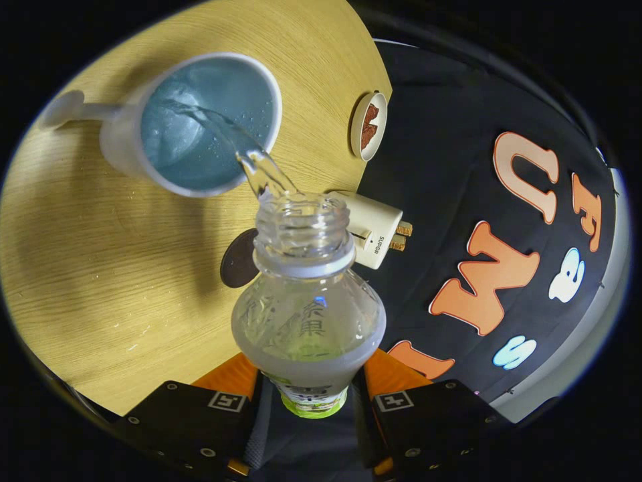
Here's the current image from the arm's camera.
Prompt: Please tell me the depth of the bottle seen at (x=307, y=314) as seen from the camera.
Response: 74 mm

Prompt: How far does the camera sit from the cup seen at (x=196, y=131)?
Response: 133 mm

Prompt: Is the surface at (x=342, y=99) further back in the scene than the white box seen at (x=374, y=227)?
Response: no

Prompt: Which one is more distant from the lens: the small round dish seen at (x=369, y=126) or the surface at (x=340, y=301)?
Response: the small round dish seen at (x=369, y=126)

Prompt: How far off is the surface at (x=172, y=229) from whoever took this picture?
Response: 177 mm

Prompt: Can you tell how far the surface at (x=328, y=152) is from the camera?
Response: 372 mm

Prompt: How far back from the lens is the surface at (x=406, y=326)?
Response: 631 mm

